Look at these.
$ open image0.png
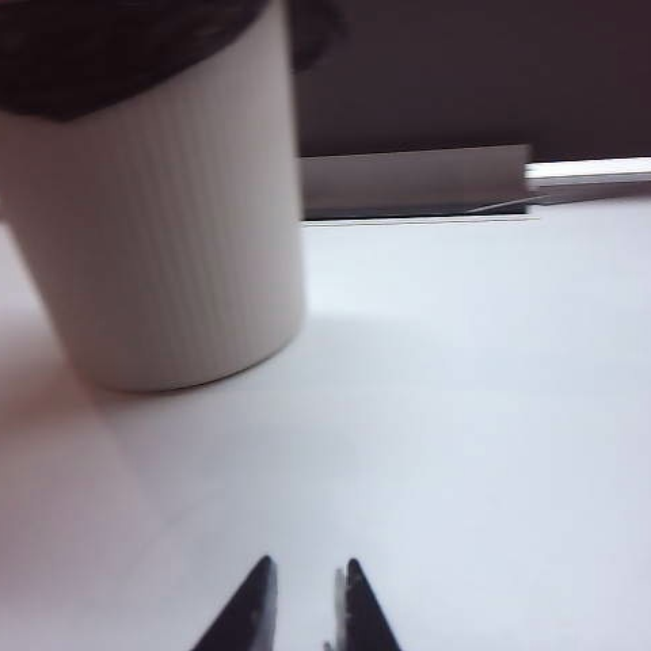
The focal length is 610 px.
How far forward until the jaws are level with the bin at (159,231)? About 28.3 cm along the axis.
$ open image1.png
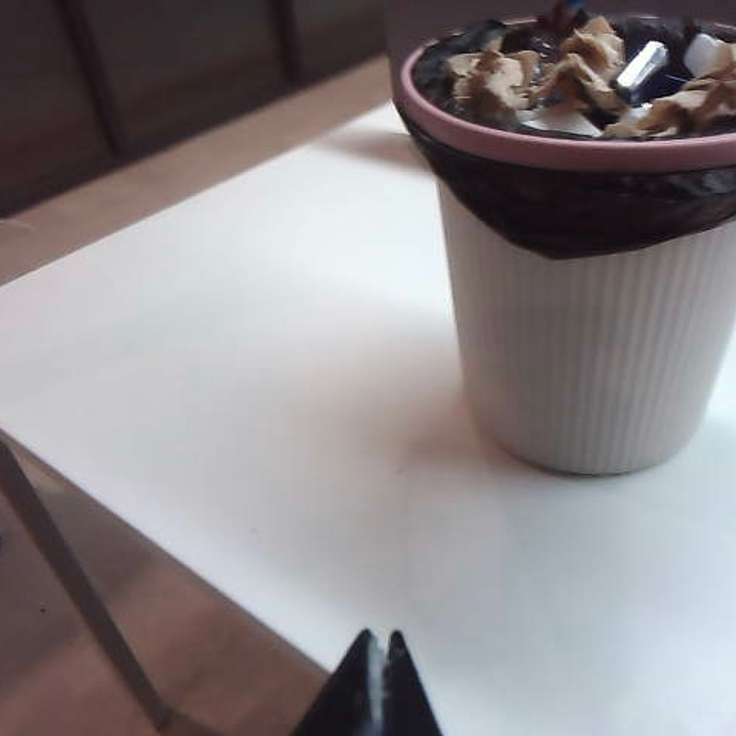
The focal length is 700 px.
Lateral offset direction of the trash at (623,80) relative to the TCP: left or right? For the trash at (623,80), it's right.
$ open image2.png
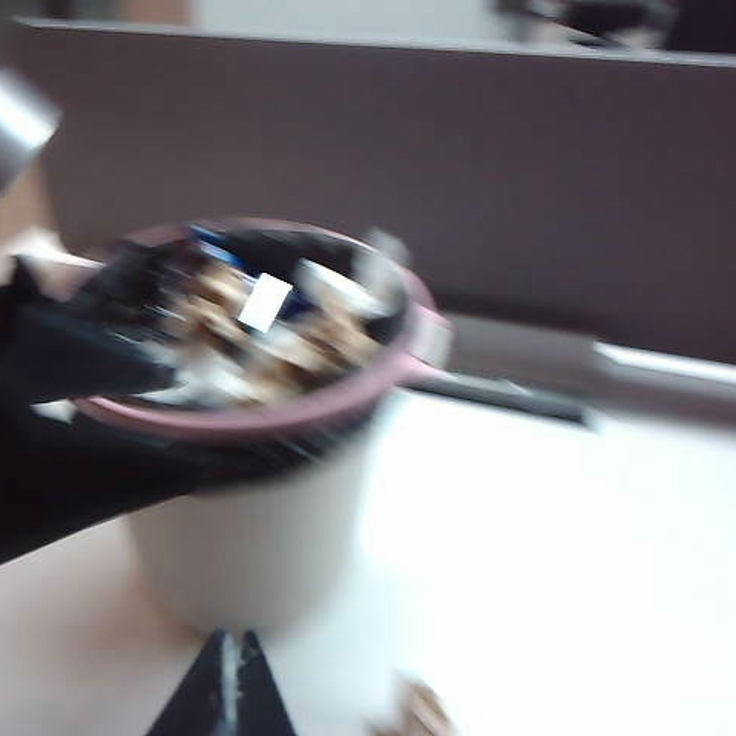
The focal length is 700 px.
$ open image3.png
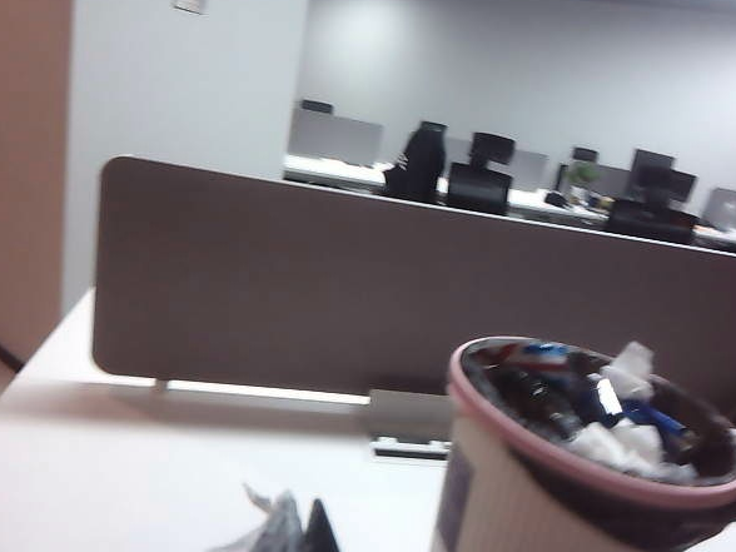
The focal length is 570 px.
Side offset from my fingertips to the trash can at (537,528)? About 14.4 cm right.
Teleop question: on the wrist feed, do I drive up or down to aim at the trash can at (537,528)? Down, in the image.
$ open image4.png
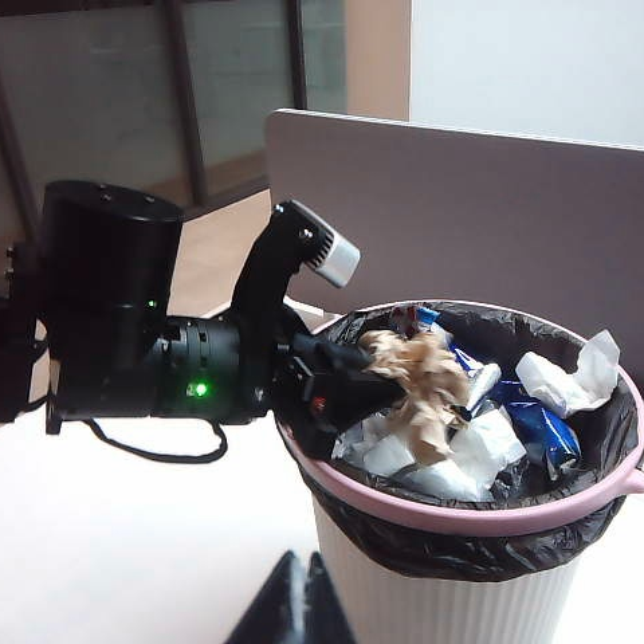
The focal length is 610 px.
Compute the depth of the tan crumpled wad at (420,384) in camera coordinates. Looks like 41.5 cm.
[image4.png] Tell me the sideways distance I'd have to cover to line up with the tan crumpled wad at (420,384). About 4.8 cm right.
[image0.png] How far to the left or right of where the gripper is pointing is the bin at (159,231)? I'd say 12.0 cm left.
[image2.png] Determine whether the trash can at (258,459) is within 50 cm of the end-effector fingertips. Yes
